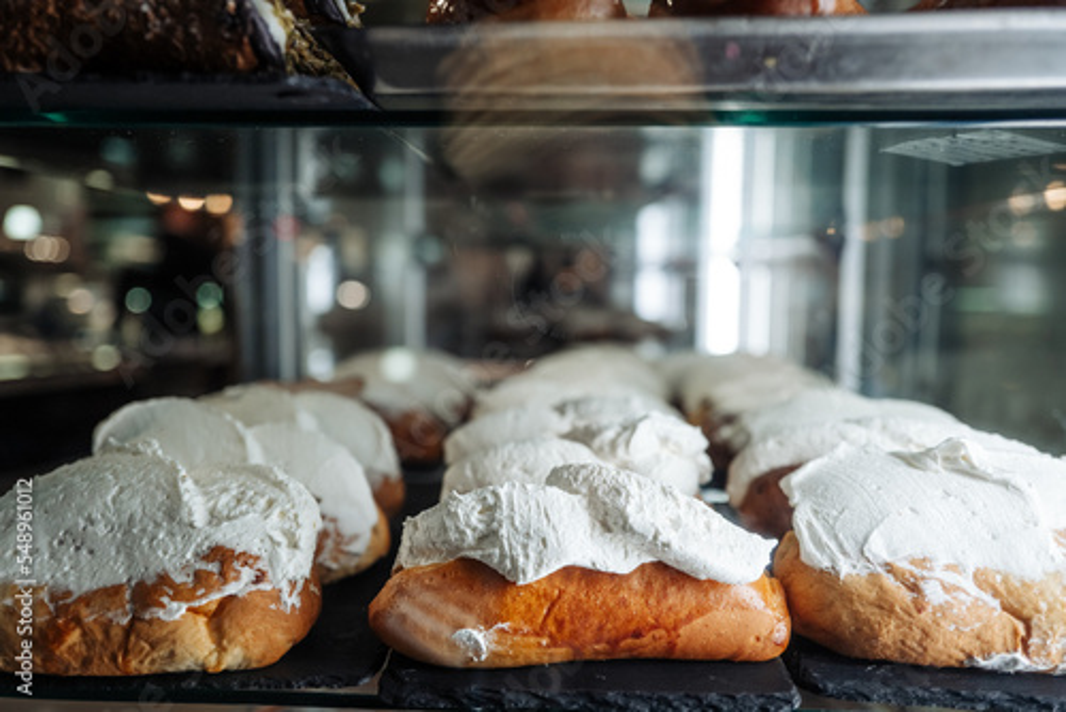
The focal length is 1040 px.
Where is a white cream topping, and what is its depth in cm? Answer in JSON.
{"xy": [585, 529], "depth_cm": 31.8}
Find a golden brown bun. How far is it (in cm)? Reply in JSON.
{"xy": [576, 615], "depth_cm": 31.2}
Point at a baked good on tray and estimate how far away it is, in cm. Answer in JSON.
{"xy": [580, 576], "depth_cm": 31.5}
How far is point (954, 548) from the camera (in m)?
0.318
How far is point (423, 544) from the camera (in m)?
0.326
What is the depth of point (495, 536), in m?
0.315
